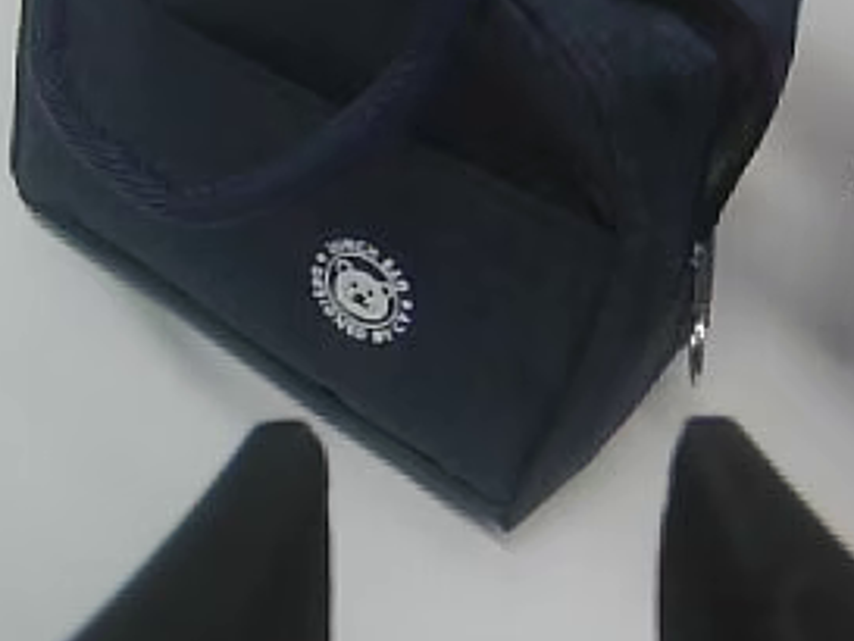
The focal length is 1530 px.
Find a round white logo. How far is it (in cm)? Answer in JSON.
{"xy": [358, 286], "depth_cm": 45.3}
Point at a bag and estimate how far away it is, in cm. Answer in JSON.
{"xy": [408, 20], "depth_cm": 40.0}
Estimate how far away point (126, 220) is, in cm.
51.3
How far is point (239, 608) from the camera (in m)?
0.088
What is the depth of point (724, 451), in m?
0.111
